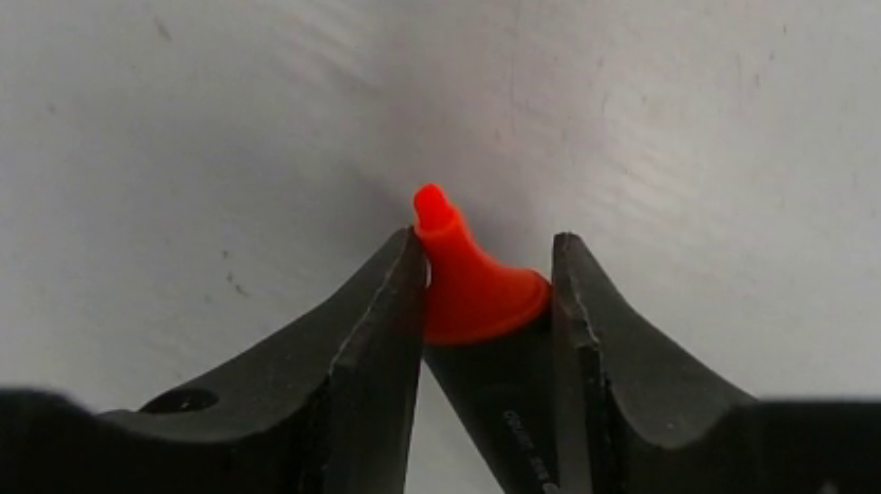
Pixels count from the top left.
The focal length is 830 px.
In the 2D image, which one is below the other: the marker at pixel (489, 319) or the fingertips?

the marker at pixel (489, 319)

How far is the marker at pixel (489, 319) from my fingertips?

12 mm

